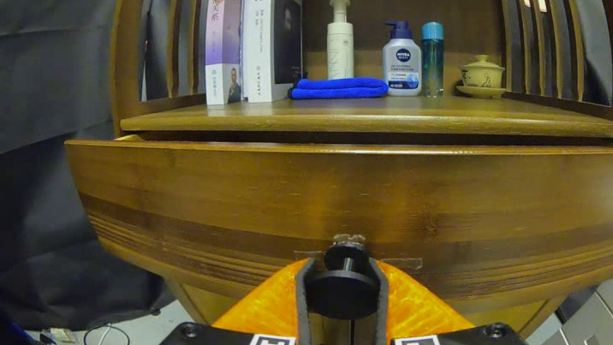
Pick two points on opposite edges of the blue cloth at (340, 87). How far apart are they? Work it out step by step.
True size: about 13.0 cm
Edges: (292, 89), (387, 87)
Apparent size = sqrt((387 - 292)^2 + (89 - 87)^2) = 95 px
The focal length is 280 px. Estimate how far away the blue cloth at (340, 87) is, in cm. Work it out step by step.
Depth = focal length * true size / apparent size = 280 * 13.0 / 95 = 38.3 cm
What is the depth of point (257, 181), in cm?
15.4
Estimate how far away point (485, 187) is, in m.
0.141
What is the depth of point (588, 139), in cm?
19.0
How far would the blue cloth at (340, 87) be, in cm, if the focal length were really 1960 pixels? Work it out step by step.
Depth = focal length * true size / apparent size = 1960 * 13.0 / 95 = 268.2 cm
